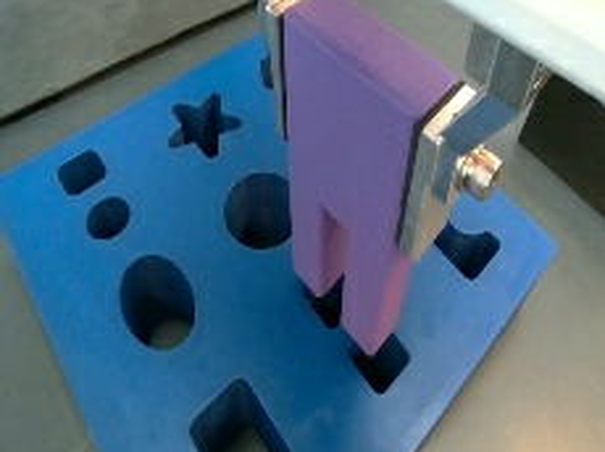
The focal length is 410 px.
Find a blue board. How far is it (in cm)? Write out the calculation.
Location: (135, 224)
Endpoints: (21, 169), (417, 448)
Size in pixels = √((417 − 21)² + (448 − 169)²) = 484 px
Physical size ≈ 23.9 cm
Depth = focal length × physical size / size in pixels = 410 × 23.9 / 484 = 20.2 cm
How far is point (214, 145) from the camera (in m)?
0.29
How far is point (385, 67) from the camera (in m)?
0.12
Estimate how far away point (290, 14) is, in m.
0.13
